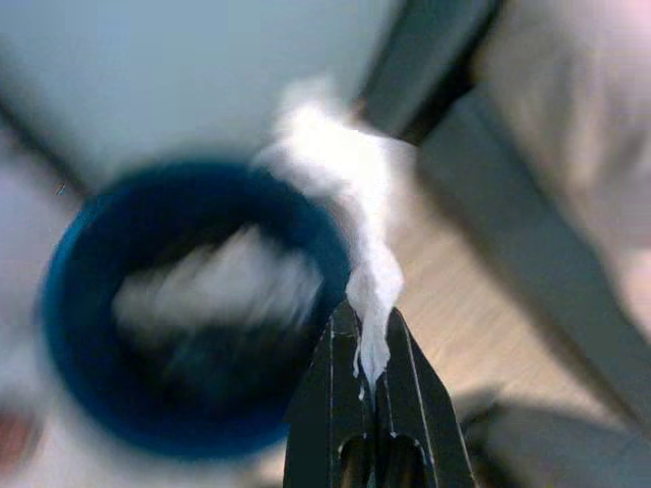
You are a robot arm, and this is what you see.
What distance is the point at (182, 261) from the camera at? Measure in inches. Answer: I'd say 19.1 inches.
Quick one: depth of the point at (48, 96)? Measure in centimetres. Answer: Estimated at 29.2 centimetres.
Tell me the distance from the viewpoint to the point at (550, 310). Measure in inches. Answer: The point at (550, 310) sits about 31.5 inches away.
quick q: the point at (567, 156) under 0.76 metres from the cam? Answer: yes
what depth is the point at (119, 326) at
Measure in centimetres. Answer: About 47.3 centimetres.
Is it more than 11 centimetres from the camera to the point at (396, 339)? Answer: no
